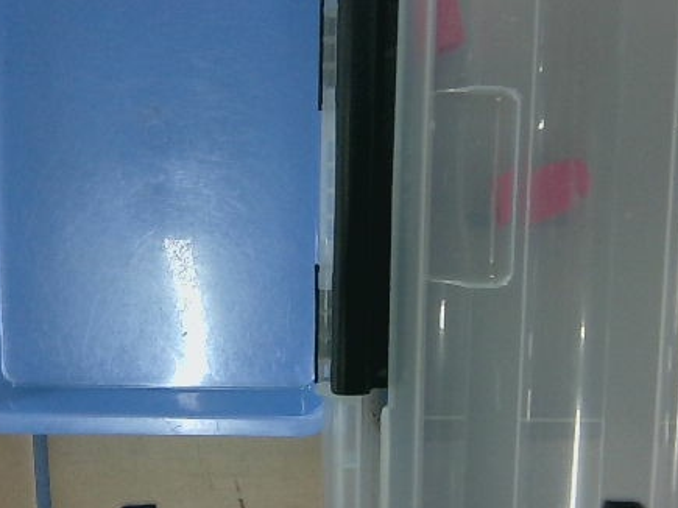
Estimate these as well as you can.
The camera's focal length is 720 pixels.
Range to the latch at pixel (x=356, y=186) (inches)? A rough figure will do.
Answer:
Its depth is about 12 in.
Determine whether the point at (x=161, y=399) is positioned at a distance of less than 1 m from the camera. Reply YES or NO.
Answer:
YES
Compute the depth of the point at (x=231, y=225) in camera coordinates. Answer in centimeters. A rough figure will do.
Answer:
The camera is 48 cm from the point at (x=231, y=225).
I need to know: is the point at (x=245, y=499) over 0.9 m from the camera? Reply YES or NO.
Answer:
NO
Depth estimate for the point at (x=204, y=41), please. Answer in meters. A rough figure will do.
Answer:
It's roughly 0.47 m from the lens.
